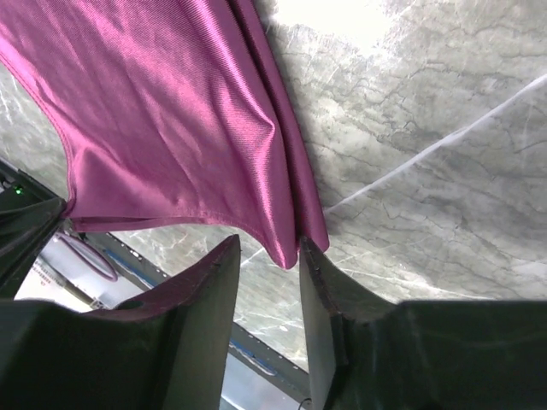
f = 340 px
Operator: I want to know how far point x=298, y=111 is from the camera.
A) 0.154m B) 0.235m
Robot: A
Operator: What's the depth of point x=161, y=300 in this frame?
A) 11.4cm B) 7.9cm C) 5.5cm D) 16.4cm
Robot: B
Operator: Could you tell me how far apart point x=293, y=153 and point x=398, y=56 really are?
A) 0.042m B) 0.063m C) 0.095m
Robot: B
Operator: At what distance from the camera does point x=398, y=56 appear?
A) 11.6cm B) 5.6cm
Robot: A
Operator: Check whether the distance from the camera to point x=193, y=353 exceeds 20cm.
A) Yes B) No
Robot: B
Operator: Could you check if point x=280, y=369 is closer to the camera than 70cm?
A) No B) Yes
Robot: B
